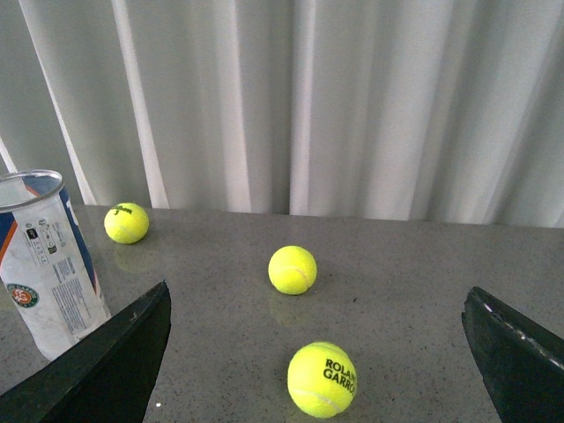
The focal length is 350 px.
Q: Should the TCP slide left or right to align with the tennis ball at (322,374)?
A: right
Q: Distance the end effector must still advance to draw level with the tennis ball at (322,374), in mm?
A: approximately 129 millimetres
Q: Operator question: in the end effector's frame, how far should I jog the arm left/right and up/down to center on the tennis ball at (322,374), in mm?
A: right: 28 millimetres / down: 216 millimetres
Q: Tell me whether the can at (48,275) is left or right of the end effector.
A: left
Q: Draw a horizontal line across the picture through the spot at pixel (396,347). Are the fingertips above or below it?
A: above
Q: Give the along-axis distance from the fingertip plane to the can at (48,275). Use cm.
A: approximately 17.4 centimetres
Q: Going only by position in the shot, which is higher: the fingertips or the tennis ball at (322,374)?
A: the fingertips
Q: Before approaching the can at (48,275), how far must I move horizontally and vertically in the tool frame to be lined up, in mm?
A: left: 225 millimetres / down: 139 millimetres
